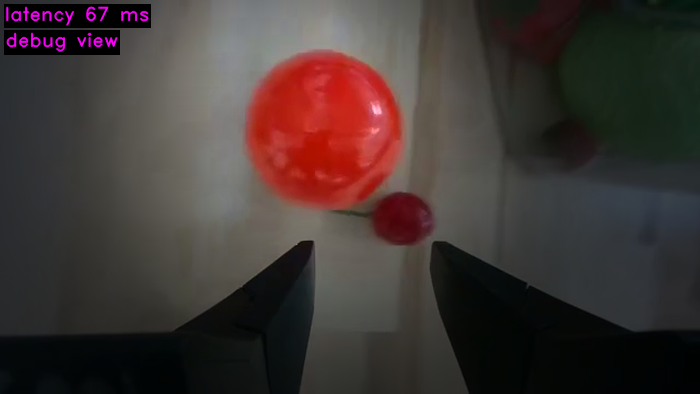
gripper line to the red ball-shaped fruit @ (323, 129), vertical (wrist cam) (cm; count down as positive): -3.7
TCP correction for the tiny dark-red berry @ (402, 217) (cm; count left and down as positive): [-1.0, 0.0]
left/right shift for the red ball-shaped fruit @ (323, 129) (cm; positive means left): 1.8
